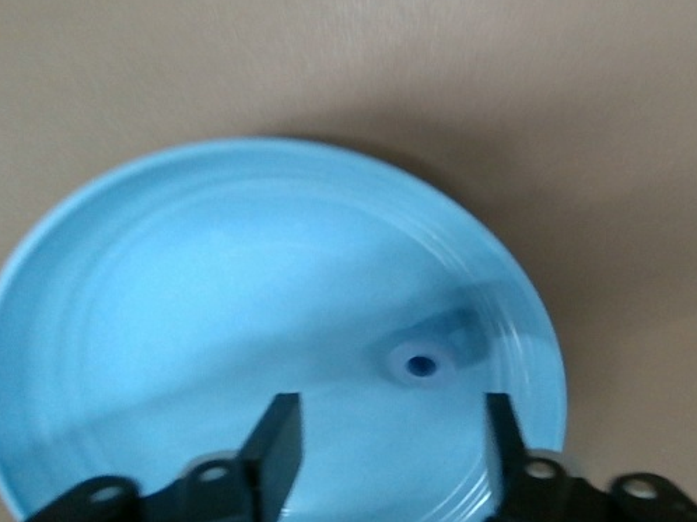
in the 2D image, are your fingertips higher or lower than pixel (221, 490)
higher
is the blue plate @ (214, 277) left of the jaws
yep
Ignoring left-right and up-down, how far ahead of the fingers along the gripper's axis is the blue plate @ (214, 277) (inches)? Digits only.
1.0
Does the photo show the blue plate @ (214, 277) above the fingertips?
yep
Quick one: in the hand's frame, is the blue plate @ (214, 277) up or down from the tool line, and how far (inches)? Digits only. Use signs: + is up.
1.5
